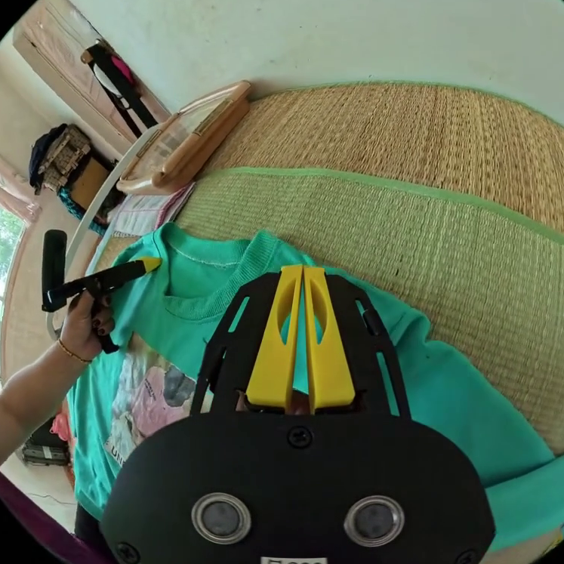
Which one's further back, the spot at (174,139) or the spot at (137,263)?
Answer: The spot at (174,139) is deeper.
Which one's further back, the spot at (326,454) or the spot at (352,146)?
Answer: The spot at (352,146) is deeper.
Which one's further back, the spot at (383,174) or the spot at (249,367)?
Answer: The spot at (383,174) is deeper.
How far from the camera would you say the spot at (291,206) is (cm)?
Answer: I'd say 21.5cm.
